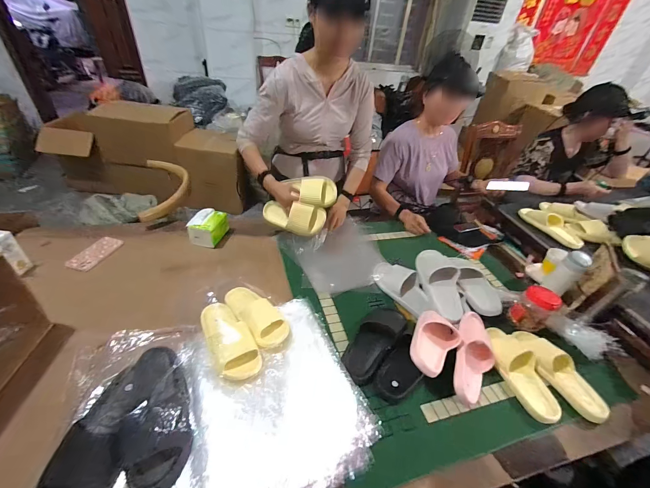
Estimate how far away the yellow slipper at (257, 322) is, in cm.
78.0
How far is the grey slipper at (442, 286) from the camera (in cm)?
92.7
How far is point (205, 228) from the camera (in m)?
1.01
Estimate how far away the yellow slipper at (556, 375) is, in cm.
78.1
